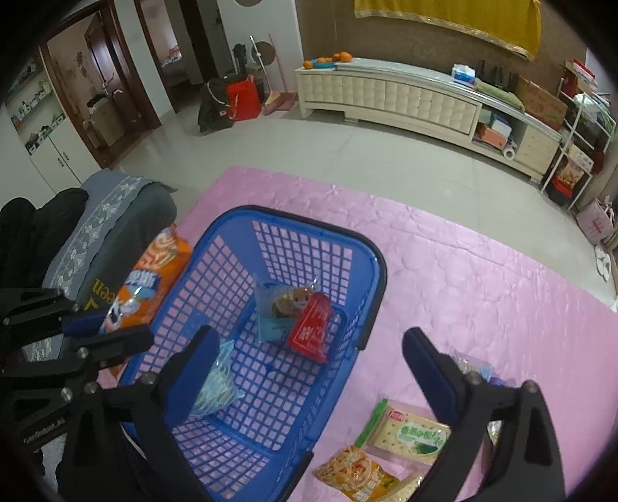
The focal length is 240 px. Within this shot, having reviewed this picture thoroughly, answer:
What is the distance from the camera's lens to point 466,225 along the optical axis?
83.3 cm

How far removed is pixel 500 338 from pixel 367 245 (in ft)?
0.828

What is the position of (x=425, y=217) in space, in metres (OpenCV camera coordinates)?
(0.187, -0.071, 0.351)

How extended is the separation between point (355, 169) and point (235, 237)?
3.123 ft

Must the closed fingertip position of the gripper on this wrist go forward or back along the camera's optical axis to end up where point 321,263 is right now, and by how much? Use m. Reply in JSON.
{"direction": "forward", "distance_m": 0.107}

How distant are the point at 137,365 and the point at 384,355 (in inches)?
10.48

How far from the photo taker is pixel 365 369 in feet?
0.824

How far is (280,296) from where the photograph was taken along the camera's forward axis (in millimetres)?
253

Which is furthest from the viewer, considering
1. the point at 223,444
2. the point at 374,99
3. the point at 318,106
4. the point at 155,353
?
the point at 318,106

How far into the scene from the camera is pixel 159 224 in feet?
1.919

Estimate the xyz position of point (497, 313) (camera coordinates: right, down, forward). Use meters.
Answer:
(0.267, 0.074, 0.255)

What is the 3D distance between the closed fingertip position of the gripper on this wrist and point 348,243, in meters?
0.090

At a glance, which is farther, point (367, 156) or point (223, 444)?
point (367, 156)

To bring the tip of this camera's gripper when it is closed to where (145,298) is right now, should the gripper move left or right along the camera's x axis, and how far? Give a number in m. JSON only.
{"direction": "left", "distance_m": 0.089}

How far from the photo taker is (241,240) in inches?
9.87

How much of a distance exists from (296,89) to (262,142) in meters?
0.681

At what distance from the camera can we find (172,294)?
0.191 meters

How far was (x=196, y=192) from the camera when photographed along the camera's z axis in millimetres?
1118

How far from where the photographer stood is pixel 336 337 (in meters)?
0.273

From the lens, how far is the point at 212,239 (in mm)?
222

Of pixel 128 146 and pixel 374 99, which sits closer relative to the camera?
pixel 374 99

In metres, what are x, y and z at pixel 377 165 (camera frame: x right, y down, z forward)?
(0.322, -0.468, 1.056)

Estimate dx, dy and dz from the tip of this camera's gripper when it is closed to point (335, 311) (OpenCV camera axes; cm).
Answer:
(3.0, 2.5, 16.0)

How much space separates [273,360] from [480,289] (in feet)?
0.991

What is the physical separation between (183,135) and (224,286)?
76.67 inches

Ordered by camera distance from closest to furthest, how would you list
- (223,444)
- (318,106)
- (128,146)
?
(223,444) → (318,106) → (128,146)
